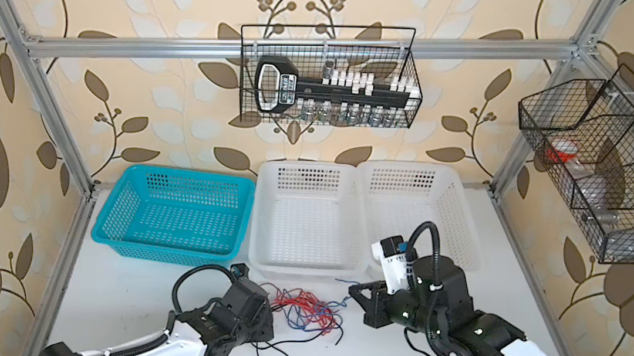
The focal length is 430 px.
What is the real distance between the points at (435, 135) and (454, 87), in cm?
13.6
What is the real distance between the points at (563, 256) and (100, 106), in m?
1.162
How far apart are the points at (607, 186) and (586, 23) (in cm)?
35.5
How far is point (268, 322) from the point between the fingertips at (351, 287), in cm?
16.6
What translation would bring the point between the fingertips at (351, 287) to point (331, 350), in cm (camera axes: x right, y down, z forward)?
-1.9, 14.7, 11.0
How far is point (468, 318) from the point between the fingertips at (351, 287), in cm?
22.7
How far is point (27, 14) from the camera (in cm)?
90.2
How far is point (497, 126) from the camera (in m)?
1.101
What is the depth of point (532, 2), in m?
0.874
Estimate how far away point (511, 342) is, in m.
0.552
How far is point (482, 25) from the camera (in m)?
0.906
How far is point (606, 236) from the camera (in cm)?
63.9
